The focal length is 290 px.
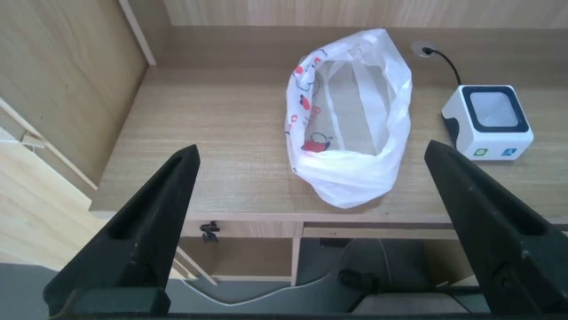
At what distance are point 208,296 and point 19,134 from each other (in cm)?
82.3

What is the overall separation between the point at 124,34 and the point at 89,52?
10.3 cm

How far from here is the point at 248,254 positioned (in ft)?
3.238

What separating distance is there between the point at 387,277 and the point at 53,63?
108.9 centimetres

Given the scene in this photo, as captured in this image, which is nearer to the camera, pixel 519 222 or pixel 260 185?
pixel 519 222

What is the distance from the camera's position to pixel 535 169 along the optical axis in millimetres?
476

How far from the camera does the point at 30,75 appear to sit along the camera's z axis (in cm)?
36.3

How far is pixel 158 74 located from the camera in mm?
594

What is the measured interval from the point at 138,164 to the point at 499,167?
58.3cm

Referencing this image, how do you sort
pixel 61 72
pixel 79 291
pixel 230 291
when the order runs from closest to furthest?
pixel 79 291 → pixel 61 72 → pixel 230 291

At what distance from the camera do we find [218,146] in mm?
495

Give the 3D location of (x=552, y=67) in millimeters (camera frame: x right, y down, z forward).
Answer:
(563, -209, 615)

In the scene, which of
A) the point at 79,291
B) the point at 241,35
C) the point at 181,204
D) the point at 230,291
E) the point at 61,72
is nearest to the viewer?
the point at 79,291

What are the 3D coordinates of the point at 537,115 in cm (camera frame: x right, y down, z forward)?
(46.8, -9.5, 54.1)

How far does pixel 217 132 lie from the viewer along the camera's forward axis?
0.511m

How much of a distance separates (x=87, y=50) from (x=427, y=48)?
0.647m

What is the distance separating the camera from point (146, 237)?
8.2 centimetres

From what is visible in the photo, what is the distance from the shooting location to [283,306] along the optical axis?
3.327 feet

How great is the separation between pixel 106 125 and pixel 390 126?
0.472 meters

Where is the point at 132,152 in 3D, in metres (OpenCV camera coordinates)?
(-0.247, -0.023, 0.488)

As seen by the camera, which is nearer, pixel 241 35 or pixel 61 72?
pixel 61 72

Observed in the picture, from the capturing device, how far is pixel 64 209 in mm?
538

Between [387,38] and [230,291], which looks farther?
[230,291]
